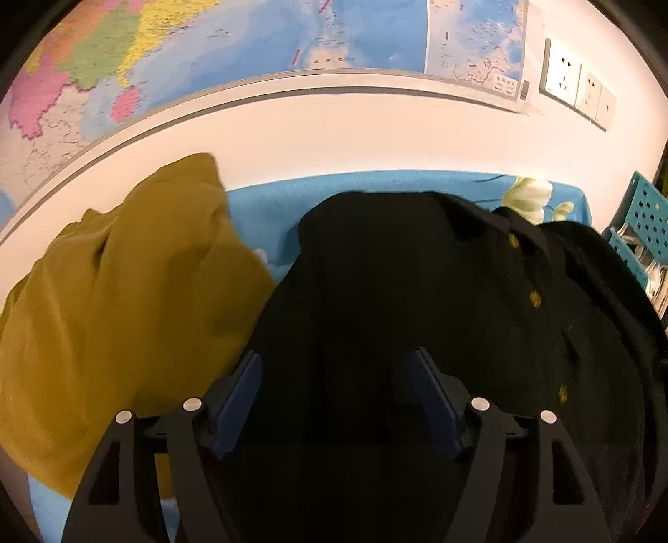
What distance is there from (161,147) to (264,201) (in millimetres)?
115

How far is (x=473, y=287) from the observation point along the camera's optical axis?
17.4 centimetres

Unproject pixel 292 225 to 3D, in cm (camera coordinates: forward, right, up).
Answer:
(23.8, -4.0, 5.9)

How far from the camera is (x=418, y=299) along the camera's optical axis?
165 millimetres

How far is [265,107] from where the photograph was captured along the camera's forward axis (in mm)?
167

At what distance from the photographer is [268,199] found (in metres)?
0.23

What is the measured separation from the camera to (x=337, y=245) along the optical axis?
0.614 ft

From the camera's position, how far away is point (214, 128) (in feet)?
0.55

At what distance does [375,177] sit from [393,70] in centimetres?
11.1

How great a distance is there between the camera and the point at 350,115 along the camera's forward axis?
0.19 m

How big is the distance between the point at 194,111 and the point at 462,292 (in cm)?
25.6

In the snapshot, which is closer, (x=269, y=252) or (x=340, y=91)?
(x=340, y=91)

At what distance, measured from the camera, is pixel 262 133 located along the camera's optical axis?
18.4 cm

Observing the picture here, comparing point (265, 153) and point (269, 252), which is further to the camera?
point (269, 252)

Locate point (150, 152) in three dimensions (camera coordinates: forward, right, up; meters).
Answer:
(0.162, -0.165, 0.121)

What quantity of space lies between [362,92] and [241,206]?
0.15 metres

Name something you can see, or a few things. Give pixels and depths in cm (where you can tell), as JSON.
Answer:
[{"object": "black coat", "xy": [397, 272]}, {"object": "wall map", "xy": [208, 54]}, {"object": "blue flowered tablecloth", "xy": [259, 218], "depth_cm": 22.9}, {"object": "mustard garment", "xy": [126, 293]}, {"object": "teal perforated rack", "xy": [643, 218]}]

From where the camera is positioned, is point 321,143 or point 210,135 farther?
point 321,143
